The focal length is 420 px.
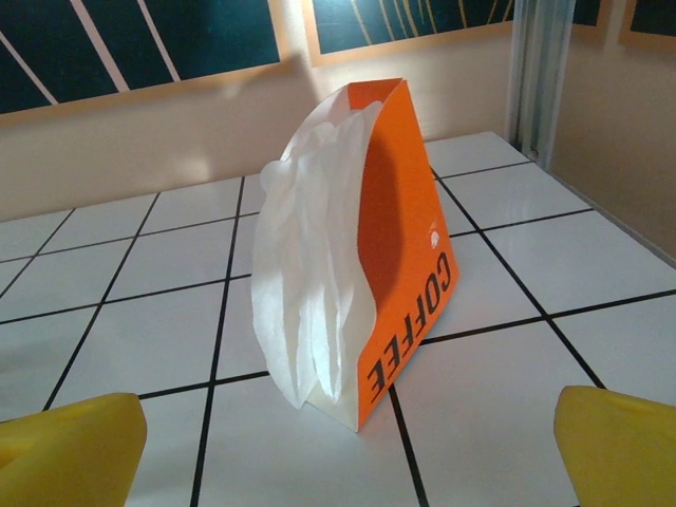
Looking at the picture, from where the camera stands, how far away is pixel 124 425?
0.282ft

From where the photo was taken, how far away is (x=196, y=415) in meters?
0.224

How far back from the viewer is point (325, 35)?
0.424m

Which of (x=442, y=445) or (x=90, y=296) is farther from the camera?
(x=90, y=296)

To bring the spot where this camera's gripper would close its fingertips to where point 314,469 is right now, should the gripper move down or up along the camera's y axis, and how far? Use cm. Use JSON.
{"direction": "down", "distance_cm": 6.3}

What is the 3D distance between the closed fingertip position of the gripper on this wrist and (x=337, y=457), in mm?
117

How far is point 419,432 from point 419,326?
56 millimetres

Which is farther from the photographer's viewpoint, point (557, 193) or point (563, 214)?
point (557, 193)

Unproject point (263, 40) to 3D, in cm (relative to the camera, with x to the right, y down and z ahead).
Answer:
(-7.5, -22.0, 41.9)

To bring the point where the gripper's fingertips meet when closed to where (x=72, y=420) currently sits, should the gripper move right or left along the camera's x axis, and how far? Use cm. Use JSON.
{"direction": "left", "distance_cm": 5.1}

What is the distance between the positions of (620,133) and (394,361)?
0.316 metres

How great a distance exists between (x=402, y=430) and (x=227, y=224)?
263 mm

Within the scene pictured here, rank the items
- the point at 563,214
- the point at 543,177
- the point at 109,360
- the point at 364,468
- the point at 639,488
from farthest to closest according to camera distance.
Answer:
the point at 543,177 > the point at 563,214 > the point at 109,360 > the point at 364,468 > the point at 639,488

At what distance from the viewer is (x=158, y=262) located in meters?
0.358

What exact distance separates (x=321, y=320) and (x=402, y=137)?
9.8cm

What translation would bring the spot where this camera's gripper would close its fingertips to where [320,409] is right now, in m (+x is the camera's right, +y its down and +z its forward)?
(-0.011, 0.044, 0.124)

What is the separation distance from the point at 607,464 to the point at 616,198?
38.0cm

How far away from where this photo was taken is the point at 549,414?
196mm

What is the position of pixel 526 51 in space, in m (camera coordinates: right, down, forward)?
(0.202, -0.221, 0.441)

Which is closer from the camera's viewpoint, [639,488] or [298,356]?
[639,488]

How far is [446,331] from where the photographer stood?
0.813 ft

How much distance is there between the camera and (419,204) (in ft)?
0.729

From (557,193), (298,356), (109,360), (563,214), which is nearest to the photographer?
(298,356)

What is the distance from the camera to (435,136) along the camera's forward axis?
49.8 cm

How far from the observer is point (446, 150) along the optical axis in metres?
0.462

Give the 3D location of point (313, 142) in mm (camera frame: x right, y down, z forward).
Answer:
(-13, -61, 220)

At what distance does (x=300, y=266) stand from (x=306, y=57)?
314 mm
